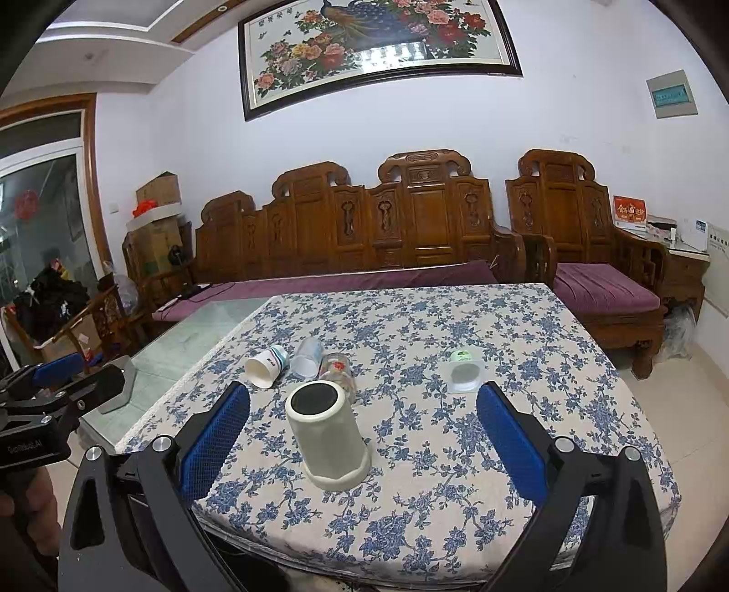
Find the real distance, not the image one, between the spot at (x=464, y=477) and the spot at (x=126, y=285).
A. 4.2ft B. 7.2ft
B.

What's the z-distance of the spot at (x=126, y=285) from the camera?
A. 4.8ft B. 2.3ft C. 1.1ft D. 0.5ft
A.

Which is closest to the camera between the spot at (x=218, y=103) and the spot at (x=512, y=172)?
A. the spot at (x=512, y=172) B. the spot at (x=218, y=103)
A.

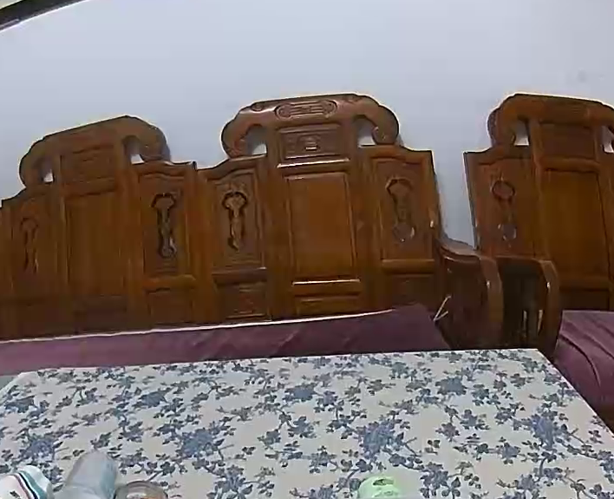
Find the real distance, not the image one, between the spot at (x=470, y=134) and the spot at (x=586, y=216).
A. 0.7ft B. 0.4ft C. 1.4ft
C.

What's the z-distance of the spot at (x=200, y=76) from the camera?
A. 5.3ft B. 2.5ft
A.

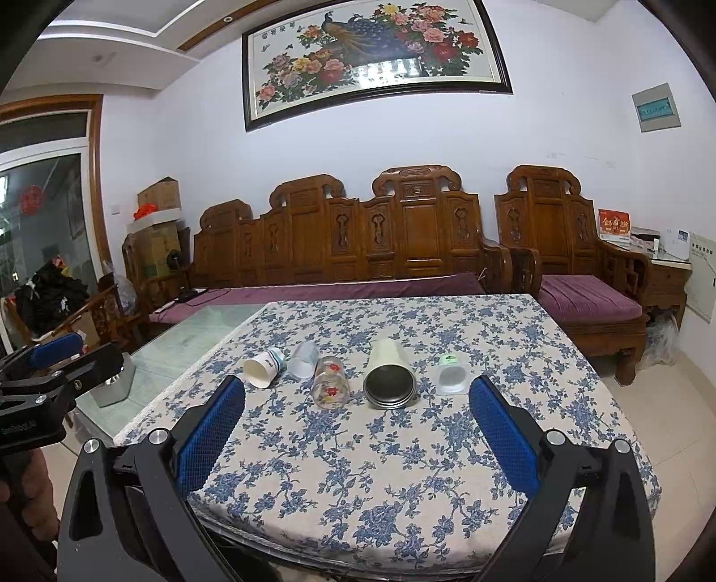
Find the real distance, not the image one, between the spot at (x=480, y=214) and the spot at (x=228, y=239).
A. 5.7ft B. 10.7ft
A.

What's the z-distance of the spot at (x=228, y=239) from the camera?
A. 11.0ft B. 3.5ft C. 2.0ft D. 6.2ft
D.

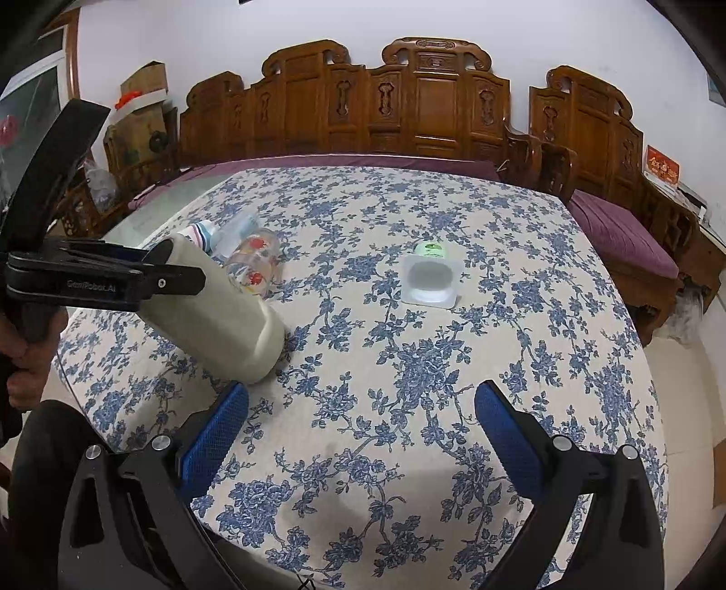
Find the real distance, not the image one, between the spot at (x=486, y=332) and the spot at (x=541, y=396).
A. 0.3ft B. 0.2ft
A.

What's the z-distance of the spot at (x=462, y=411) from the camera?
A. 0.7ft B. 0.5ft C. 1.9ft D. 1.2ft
A.

